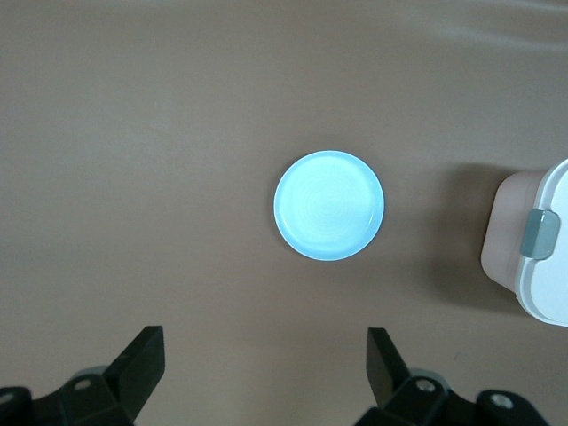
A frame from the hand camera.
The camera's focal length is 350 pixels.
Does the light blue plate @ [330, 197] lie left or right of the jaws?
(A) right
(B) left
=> A
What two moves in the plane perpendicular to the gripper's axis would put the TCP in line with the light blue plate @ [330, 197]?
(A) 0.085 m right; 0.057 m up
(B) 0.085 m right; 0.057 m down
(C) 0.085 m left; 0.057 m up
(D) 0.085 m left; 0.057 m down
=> A
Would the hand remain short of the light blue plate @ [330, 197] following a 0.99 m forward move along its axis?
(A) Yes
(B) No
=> B
